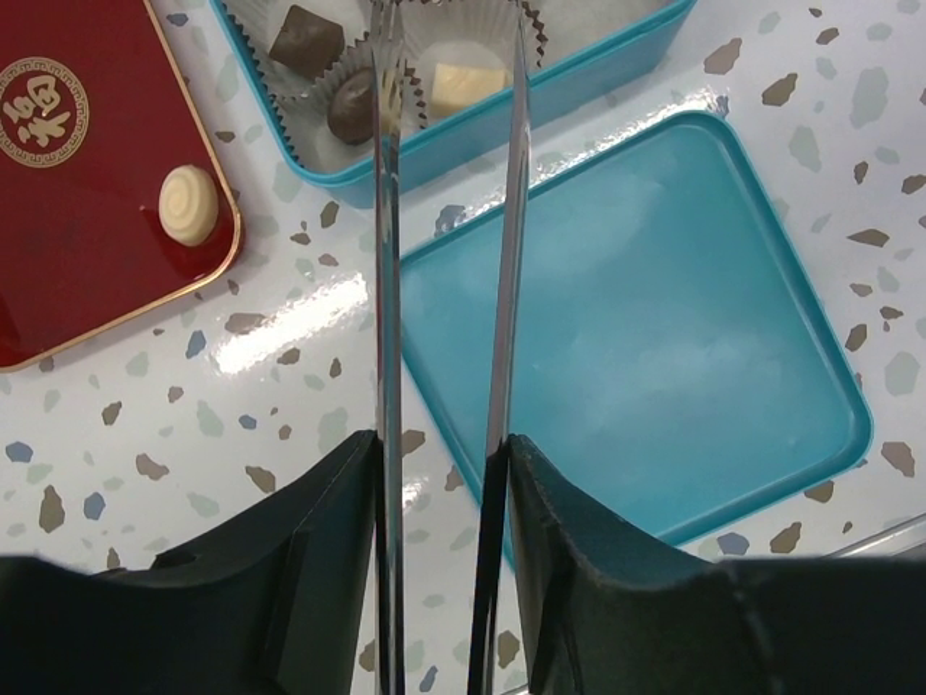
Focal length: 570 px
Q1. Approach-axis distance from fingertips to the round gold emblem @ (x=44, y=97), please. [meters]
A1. 0.212 meters.

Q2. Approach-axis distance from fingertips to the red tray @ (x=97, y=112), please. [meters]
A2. 0.204 meters.

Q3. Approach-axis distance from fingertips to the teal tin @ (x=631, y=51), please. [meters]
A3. 0.165 meters.

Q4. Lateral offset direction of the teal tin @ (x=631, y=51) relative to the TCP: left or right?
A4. Right.

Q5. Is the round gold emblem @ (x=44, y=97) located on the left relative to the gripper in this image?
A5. Yes.

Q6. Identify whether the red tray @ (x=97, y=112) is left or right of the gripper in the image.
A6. Left.

